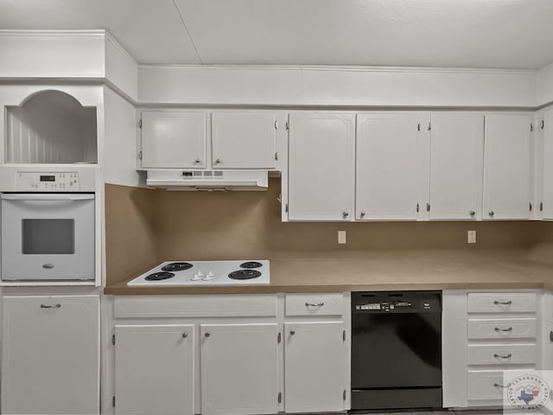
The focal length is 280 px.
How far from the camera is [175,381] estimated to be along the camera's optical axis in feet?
5.75

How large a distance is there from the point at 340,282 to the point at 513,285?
3.66 ft

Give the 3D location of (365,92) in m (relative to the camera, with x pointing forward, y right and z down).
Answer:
(2.12, 0.67, -0.86)

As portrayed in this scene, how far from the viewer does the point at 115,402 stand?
5.71 ft

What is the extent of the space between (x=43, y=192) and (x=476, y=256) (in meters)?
3.28

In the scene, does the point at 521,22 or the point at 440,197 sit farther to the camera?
the point at 440,197

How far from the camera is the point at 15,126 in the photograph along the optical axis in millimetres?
1766

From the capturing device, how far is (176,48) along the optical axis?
1.89m

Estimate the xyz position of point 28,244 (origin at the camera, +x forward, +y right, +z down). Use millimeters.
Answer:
(1703, -1484, 220)

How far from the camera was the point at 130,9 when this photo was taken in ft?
4.99

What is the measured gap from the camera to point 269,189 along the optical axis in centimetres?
248

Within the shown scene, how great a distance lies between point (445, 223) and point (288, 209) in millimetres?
1443

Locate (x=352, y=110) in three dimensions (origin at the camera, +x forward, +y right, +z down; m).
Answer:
(2.17, 0.58, -0.74)

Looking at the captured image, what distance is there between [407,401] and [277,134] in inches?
78.9

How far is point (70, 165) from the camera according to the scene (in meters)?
1.70

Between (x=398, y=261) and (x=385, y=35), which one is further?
(x=398, y=261)

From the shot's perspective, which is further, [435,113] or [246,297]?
[435,113]

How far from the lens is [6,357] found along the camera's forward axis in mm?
1692

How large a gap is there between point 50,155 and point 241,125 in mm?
1358

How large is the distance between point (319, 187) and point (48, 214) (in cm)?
176

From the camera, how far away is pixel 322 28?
1664 millimetres
